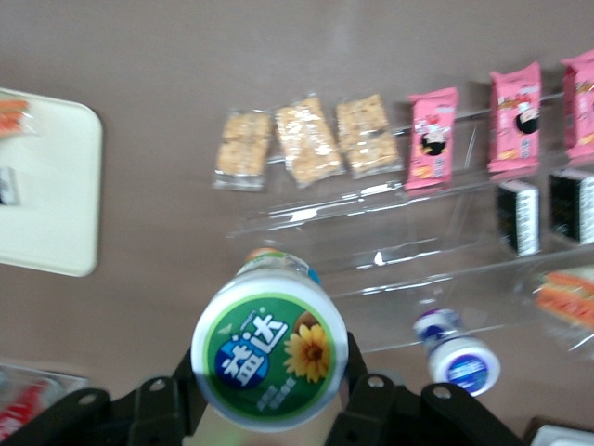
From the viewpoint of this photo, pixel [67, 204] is 0.546 m away.
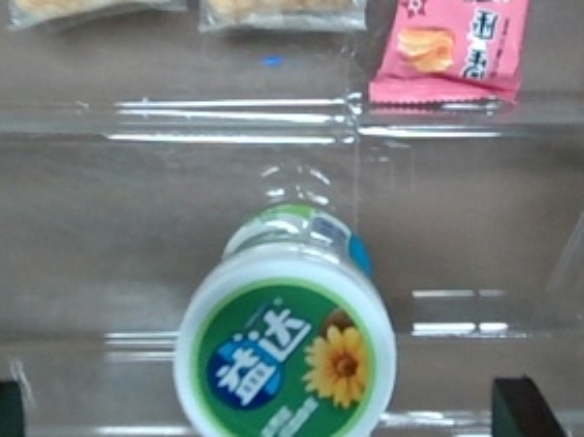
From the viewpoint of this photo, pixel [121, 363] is 0.374 m away.
